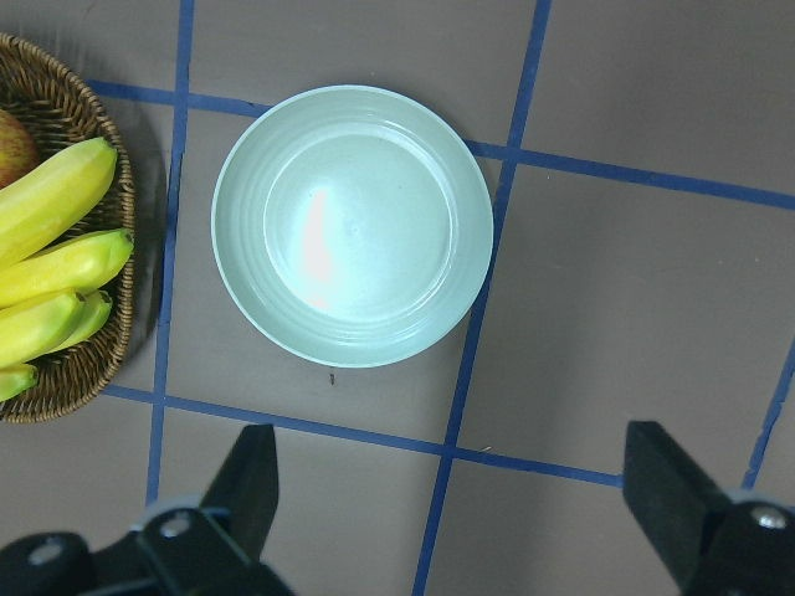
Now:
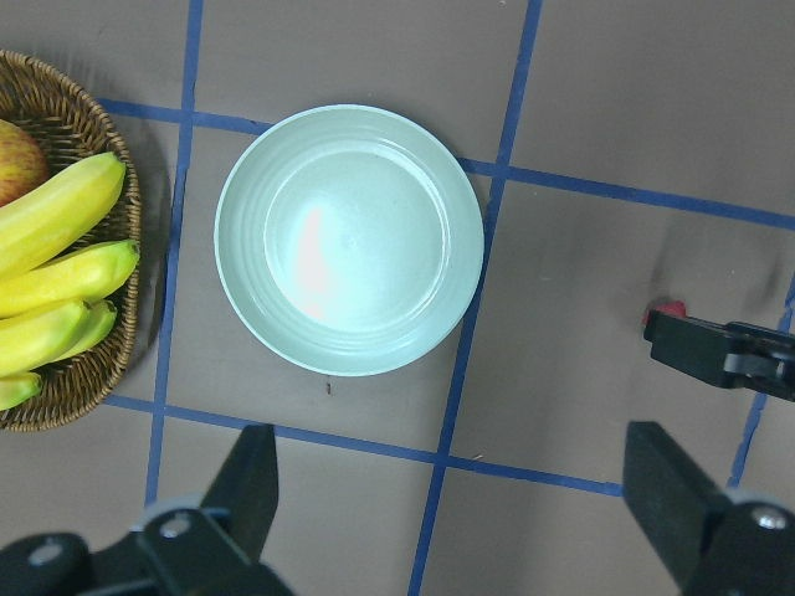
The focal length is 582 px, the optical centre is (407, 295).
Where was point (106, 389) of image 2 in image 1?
[103, 380]
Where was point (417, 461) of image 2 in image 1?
[423, 452]
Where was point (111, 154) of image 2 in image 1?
[101, 139]
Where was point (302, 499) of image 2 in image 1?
[306, 491]
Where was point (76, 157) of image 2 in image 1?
[67, 141]
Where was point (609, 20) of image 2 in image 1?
out of view
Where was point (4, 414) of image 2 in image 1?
[1, 405]
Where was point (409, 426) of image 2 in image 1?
[415, 417]
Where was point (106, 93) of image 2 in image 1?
[96, 75]
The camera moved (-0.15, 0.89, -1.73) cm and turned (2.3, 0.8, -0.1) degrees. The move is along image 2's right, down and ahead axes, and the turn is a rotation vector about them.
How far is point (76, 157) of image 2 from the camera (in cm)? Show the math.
Match in image 1: (67, 141)
Lens distortion: small
With the camera's turn undone = (67, 141) rotated by (-2.3, -0.8, 0.1) degrees = (60, 164)
Parallax in x = 60 - 76 = -16 px
Pixels from centre = 60 - 407 = -347 px
Depth = (focal length × move right - pixels from centre × move ahead) / parallax = (582 × (-0.15) - (-347) × (-1.73)) / (-16) = (-87.3 - 600.31) / (-16) = -687.61 / (-16) = 43.0 cm
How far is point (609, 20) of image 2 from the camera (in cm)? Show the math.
Match in image 1: out of view, so can't triangulate
Estimated depth ≈ 40.9 cm
